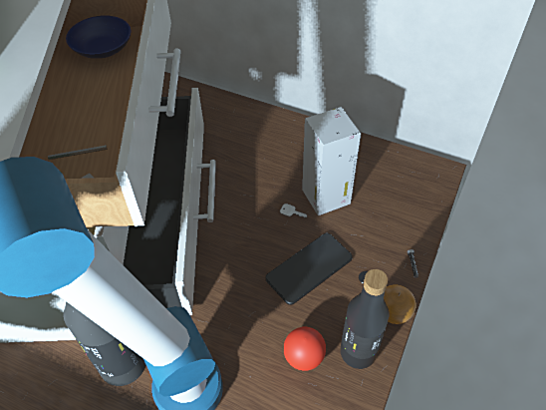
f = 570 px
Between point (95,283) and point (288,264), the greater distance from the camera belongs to point (288,264).
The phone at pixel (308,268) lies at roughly 101.3 cm from the camera.
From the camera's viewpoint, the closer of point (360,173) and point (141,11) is point (141,11).
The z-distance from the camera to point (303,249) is 103.8 cm.
